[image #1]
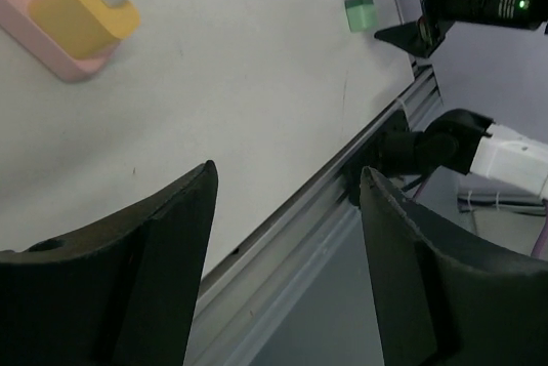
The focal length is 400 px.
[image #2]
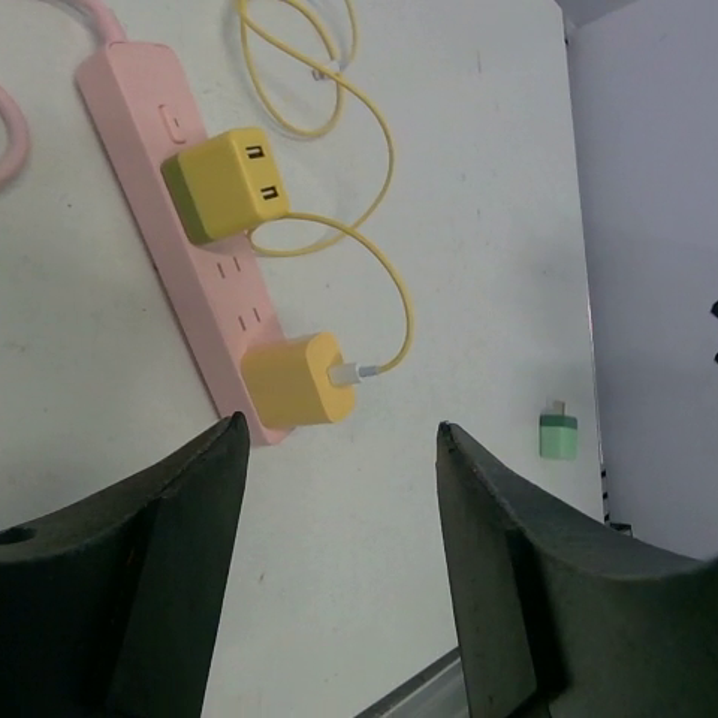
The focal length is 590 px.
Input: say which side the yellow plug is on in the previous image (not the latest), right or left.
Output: left
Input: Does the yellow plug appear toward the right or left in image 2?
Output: left
